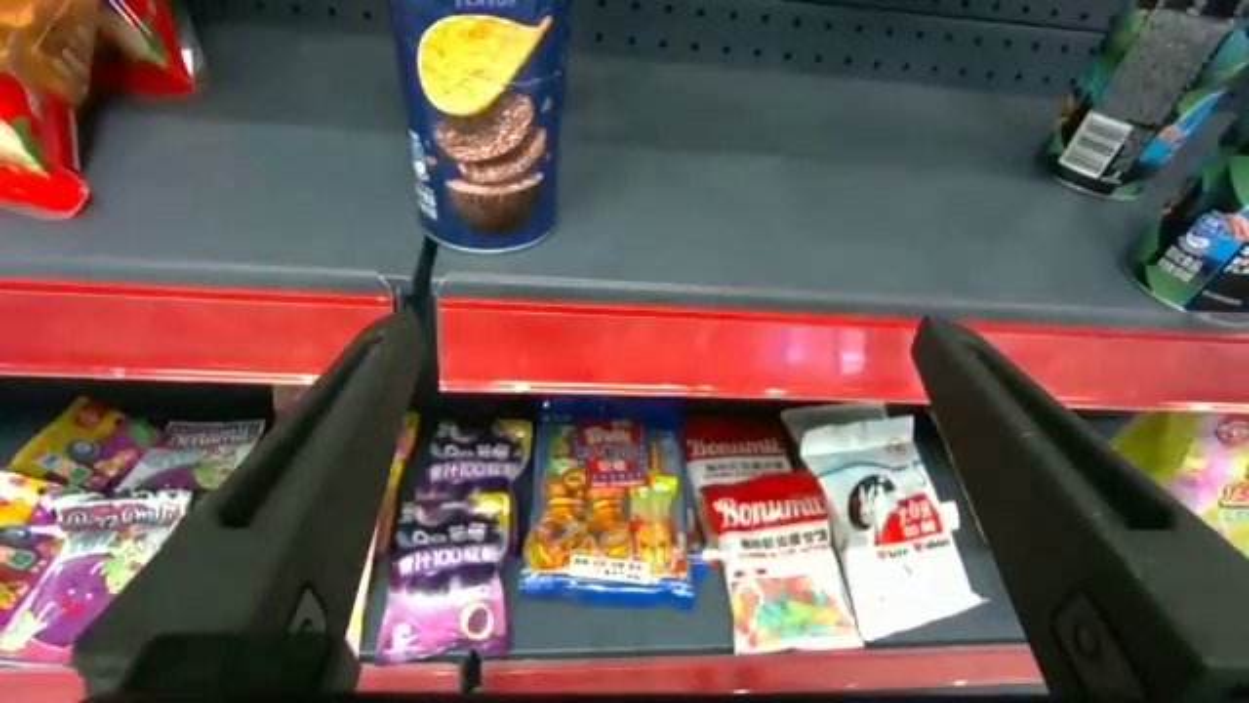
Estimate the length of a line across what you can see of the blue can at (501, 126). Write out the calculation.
Actual size: about 5.9 cm
Edge pixels: (408, 126), (559, 126)
Apparent size = 559 - 408 = 151 px
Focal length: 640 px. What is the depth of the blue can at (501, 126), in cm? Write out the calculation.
Depth = focal length * actual size / apparent size = 640 * 5.9 / 151 = 25.0 cm
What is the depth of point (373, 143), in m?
0.340
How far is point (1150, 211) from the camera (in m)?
0.399
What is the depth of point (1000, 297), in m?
0.304
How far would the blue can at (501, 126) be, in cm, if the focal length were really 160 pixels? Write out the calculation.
Depth = focal length * actual size / apparent size = 160 * 5.9 / 151 = 6.3 cm
